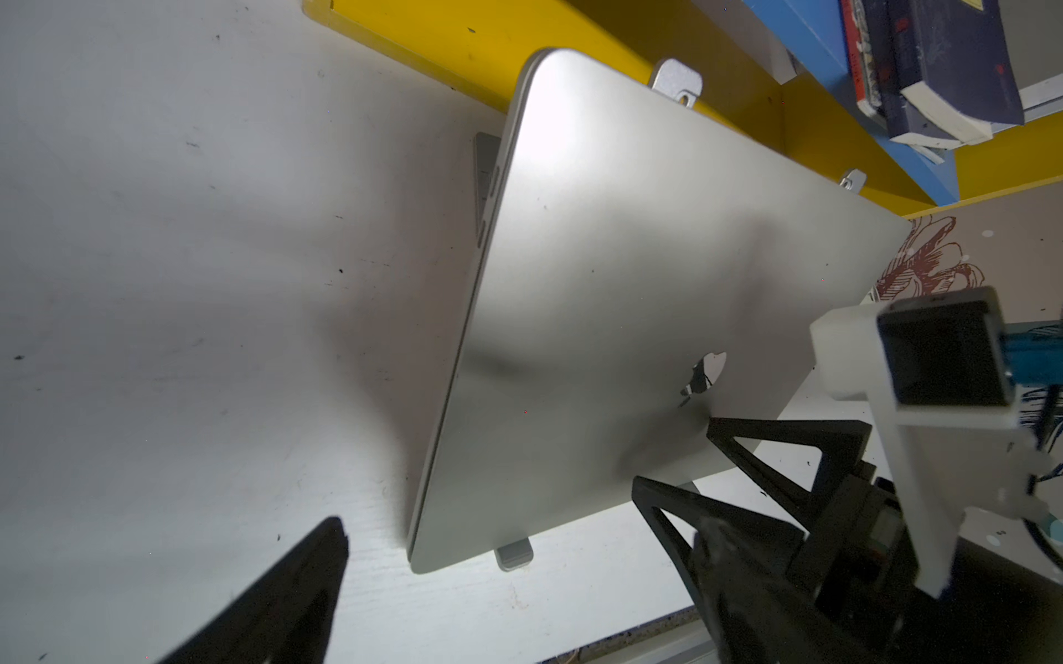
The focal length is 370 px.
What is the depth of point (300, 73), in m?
0.194
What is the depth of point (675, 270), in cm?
15.0
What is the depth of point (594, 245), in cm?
12.6
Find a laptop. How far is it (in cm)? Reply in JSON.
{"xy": [670, 247], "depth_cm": 14.2}
